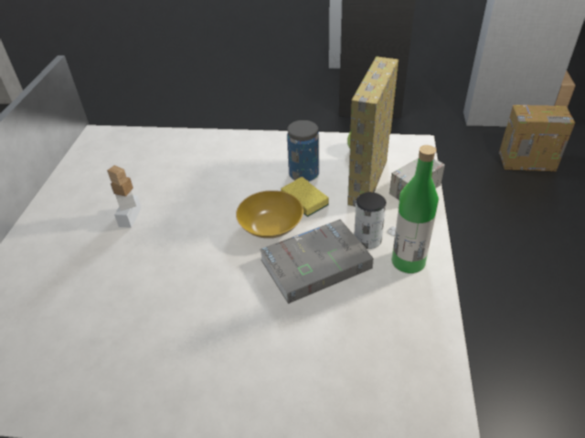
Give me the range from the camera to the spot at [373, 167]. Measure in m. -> Maybe 1.22m.
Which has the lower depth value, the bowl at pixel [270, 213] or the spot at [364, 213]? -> That's the spot at [364, 213].
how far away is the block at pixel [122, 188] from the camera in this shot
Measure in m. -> I'd estimate 1.20m.
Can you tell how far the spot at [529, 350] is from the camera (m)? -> Depth: 1.66m.
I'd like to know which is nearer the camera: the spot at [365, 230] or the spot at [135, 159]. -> The spot at [365, 230] is closer.
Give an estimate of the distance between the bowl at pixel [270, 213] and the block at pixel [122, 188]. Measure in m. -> 0.35m or so.
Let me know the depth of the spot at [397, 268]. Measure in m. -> About 1.13m.
